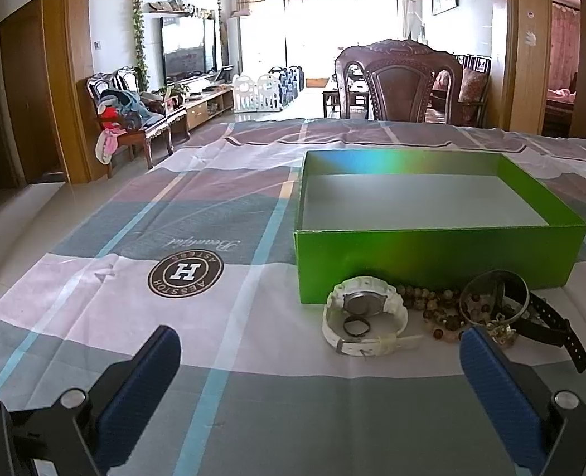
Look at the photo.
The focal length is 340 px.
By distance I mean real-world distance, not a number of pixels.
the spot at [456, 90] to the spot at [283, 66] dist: 16.2 feet
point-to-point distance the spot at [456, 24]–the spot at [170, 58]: 11.7 feet
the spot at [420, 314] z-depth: 0.9 feet
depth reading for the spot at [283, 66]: 17.3 feet
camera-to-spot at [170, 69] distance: 12.9 feet
